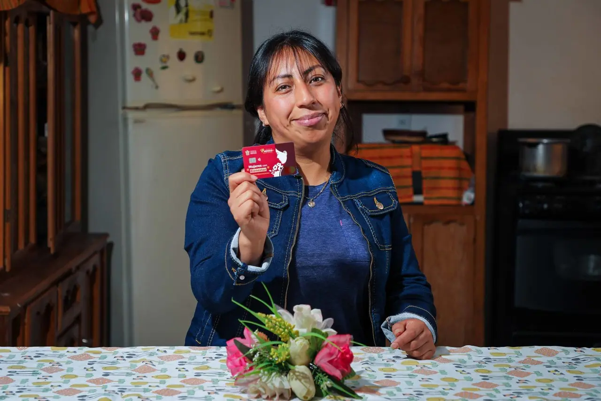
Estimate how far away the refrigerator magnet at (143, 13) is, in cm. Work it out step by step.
Edges: (132, 14), (153, 14)
Real span ≈ 10.2 cm
Span in pixels = 153 − 132 = 21 px
Focal length ≈ 670 px
Distance from the camera = focal length × real span / span in pixels = 670 × 10.2 / 21 = 325.4 cm
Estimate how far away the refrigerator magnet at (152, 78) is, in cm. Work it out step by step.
Edges: (146, 67), (157, 88)
Real span ≈ 11.8 cm
Span in pixels = √((157 − 146)² + (88 − 67)²) = 24 px
Distance from the camera = focal length × real span / span in pixels = 670 × 11.8 / 24 = 329.4 cm
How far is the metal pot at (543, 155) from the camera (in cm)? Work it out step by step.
Edges: (519, 157), (567, 157)
Real span ≈ 24.6 cm
Span in pixels = 567 − 519 = 48 px
Distance from the camera = focal length × real span / span in pixels = 670 × 24.6 / 48 = 343.4 cm
